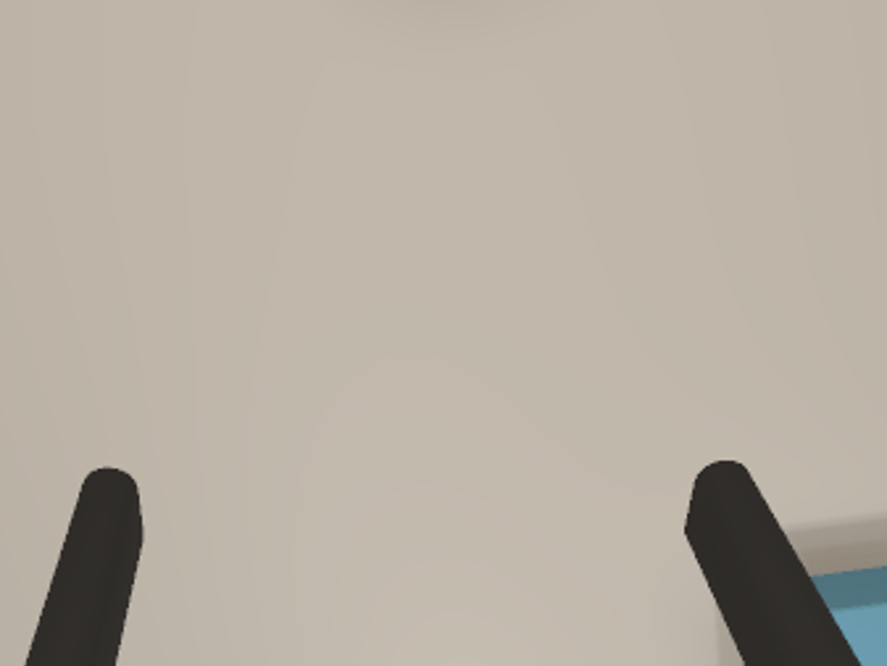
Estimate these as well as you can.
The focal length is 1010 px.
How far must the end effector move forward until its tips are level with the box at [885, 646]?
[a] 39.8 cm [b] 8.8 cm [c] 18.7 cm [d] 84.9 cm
c

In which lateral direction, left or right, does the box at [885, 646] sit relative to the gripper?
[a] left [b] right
b

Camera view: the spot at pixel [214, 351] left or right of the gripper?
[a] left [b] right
a

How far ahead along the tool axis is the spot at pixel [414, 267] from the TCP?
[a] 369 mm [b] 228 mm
b

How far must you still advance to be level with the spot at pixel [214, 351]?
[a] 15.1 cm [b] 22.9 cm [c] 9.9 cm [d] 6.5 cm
b

